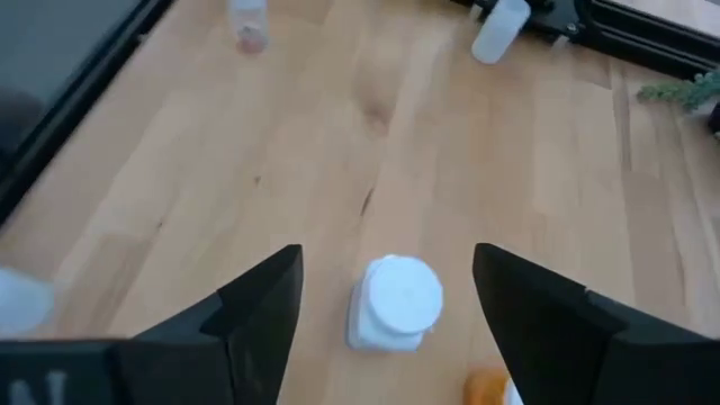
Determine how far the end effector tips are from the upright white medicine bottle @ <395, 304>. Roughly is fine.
81 mm

